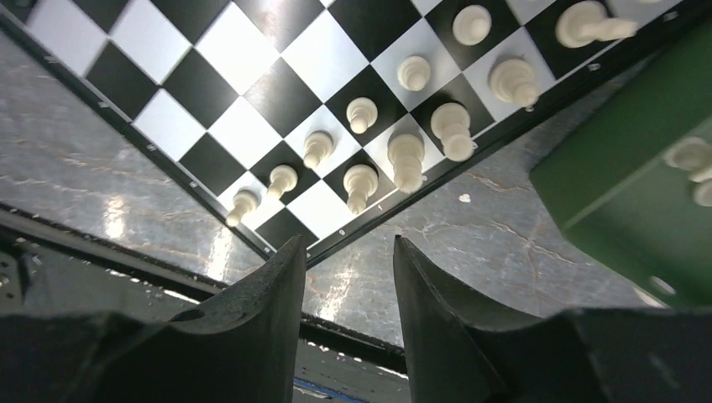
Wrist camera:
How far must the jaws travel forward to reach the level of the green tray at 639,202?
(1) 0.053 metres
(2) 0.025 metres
(1)
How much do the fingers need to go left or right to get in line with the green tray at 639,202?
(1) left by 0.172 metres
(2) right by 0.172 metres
(2)
